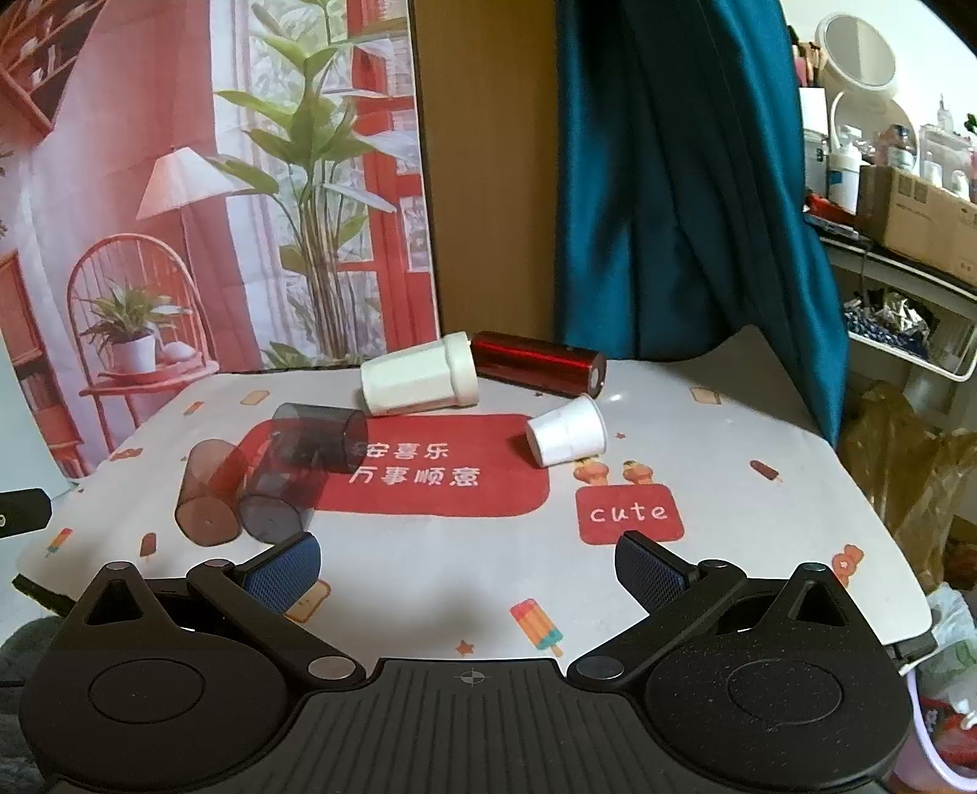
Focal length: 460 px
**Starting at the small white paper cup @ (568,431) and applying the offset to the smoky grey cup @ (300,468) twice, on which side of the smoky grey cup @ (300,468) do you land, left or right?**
left

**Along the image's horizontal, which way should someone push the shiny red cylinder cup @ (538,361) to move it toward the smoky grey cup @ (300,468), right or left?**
left

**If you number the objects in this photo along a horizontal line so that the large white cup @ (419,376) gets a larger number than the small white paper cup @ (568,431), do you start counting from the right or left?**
right

